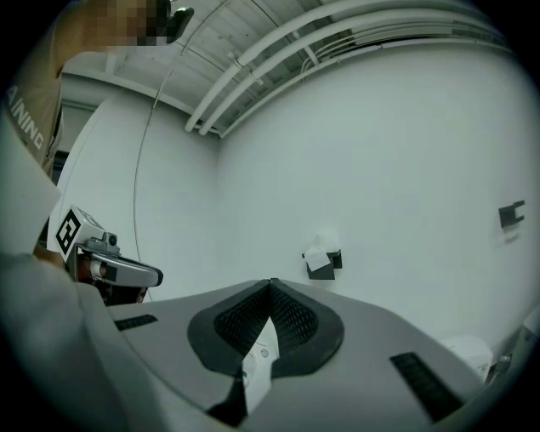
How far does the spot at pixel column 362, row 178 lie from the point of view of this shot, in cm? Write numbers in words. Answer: fifty-six centimetres
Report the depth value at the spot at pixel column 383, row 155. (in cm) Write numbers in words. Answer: forty-nine centimetres
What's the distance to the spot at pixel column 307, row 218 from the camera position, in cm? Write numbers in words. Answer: seventy-three centimetres
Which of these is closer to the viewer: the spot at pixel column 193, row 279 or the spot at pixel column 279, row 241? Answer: the spot at pixel column 279, row 241
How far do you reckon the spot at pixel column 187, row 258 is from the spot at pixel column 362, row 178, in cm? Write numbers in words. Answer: one hundred forty-four centimetres
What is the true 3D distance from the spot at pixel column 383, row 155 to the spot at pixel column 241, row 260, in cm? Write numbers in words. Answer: one hundred twenty centimetres
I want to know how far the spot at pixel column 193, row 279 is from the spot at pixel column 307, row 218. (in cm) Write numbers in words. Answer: one hundred twelve centimetres
